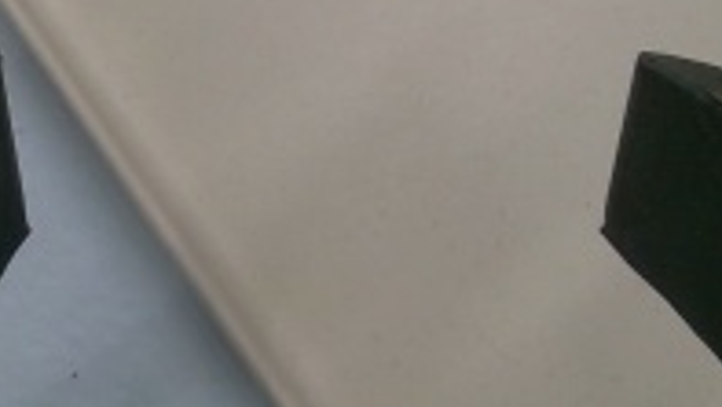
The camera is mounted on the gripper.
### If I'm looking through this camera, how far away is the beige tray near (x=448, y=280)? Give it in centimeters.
15.3 cm or so.

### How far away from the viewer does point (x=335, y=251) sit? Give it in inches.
Its depth is about 6.0 in.

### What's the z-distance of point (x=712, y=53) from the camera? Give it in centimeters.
Maybe 17.7 cm.

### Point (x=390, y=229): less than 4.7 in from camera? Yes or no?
No.

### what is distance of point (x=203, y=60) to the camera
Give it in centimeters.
It's roughly 16.1 cm from the lens.

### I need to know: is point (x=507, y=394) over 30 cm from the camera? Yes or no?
No.

